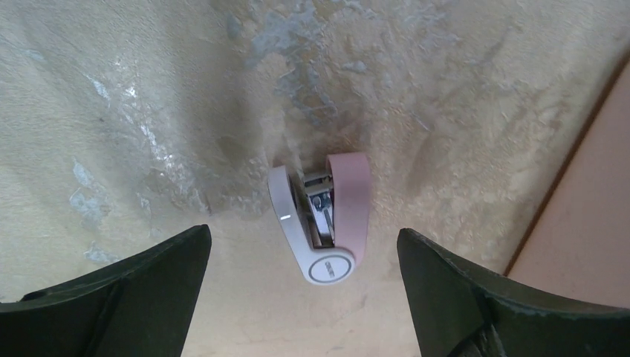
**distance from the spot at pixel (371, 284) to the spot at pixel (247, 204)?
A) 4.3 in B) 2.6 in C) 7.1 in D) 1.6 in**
A

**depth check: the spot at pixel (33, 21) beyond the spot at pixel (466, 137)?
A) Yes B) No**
B

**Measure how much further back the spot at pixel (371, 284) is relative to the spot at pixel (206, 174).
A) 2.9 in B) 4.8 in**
A

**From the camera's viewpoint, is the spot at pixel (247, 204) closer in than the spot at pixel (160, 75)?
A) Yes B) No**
B

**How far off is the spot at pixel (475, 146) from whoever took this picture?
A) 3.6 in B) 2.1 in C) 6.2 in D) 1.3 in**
C

